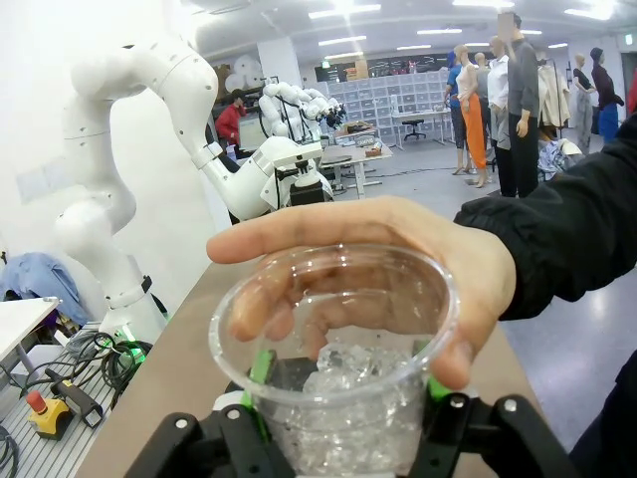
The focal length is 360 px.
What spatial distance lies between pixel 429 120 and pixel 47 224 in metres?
5.569

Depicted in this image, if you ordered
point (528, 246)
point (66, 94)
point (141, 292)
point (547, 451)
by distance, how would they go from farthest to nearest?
1. point (66, 94)
2. point (141, 292)
3. point (528, 246)
4. point (547, 451)

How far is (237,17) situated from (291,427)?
4.642 m

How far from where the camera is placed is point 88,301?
2.029m

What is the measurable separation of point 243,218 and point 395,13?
16.413 feet

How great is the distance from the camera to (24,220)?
1786mm

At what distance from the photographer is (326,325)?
15.6 cm

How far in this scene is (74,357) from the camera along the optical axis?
0.767 m

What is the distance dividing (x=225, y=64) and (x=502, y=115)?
4.660 m

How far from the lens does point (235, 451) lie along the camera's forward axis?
88 mm

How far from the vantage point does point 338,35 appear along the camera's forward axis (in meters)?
4.973

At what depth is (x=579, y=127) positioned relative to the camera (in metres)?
4.136

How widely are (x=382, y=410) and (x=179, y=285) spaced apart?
77.71 inches

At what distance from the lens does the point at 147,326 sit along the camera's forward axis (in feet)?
2.507

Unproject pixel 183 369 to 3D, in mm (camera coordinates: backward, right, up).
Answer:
(-523, -217, -192)

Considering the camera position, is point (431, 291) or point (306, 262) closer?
point (431, 291)

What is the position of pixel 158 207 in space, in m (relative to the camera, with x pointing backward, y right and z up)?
(-1.709, -0.828, 0.222)

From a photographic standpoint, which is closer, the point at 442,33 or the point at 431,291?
the point at 431,291

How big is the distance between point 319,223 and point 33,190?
2384 millimetres

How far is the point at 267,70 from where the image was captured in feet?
17.161

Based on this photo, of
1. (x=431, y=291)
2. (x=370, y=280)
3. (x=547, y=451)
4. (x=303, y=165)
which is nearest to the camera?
(x=547, y=451)

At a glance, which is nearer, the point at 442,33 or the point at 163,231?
the point at 163,231

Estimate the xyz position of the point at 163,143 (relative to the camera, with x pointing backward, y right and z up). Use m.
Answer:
(-1.576, -0.757, 0.521)
